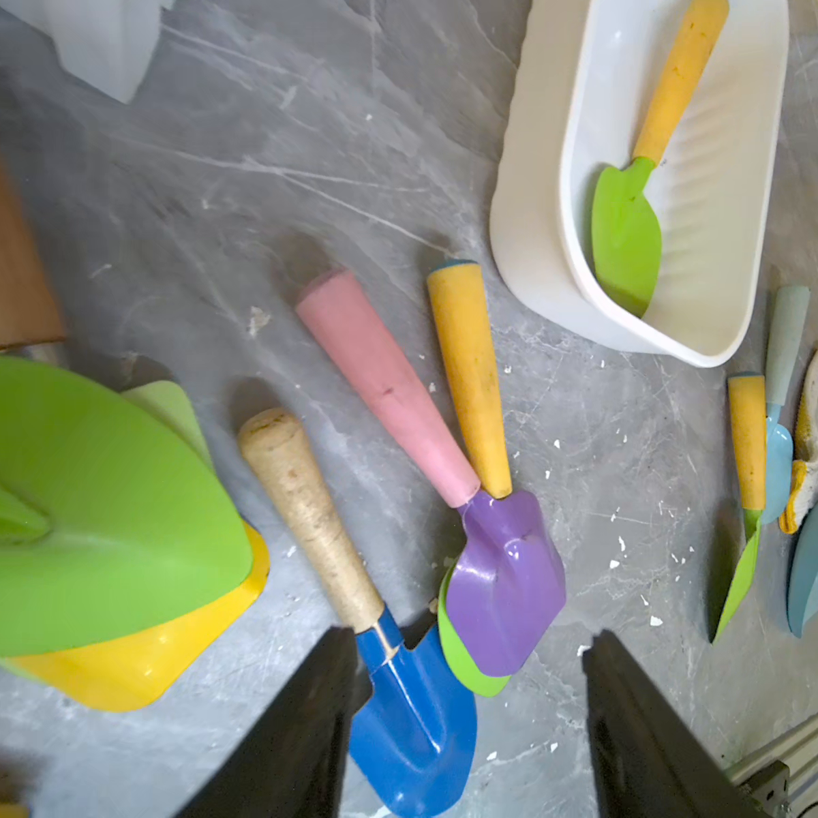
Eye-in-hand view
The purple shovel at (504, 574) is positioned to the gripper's right.
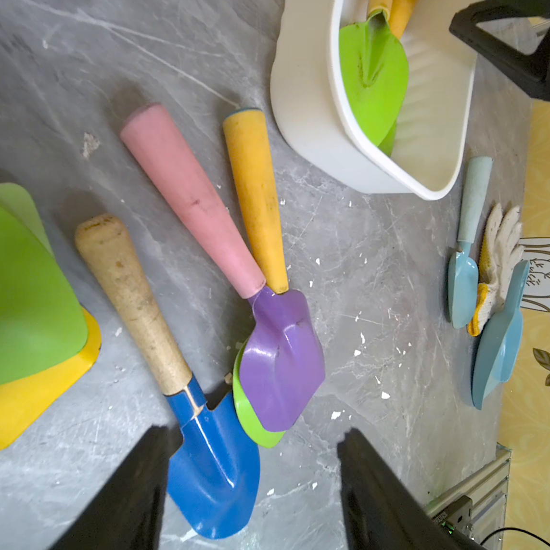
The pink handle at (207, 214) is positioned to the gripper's left.
